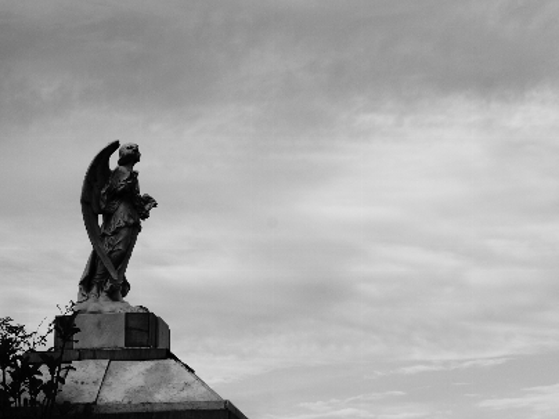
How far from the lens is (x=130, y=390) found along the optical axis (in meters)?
17.4

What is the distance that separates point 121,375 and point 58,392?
0.92 meters

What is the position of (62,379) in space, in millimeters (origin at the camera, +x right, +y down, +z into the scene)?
(-2762, 2172, 17033)

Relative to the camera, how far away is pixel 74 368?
683 inches

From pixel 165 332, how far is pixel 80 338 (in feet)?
4.25

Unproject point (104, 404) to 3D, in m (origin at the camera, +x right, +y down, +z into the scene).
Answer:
(-2.25, 2.51, 17.14)

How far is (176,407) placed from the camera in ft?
56.0

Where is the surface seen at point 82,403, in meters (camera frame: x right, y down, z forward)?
(-2.54, 2.50, 17.18)

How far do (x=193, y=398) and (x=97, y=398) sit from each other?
4.08ft

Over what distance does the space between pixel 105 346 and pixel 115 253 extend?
62.5 inches

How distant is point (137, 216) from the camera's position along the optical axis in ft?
64.4

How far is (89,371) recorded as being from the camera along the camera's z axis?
702 inches

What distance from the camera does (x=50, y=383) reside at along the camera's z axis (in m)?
17.0

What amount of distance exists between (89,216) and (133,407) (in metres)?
3.51

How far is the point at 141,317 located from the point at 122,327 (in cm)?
30

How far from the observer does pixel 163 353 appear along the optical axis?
59.7 feet

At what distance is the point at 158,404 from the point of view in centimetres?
1708

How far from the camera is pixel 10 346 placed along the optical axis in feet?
57.6
